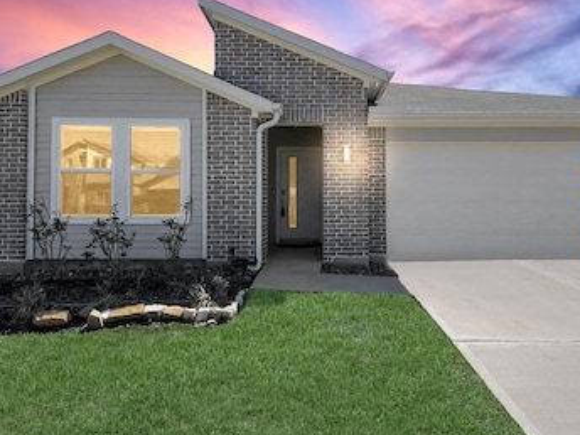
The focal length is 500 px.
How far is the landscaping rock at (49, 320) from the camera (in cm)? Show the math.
Endpoints: (32, 320), (70, 317)
Physical size ≈ 41.9 cm
Size in pixels = √((70 − 32)² + (320 − 317)²) = 38 px
Depth = focal length × physical size / size in pixels = 500 × 41.9 / 38 = 551.3 cm
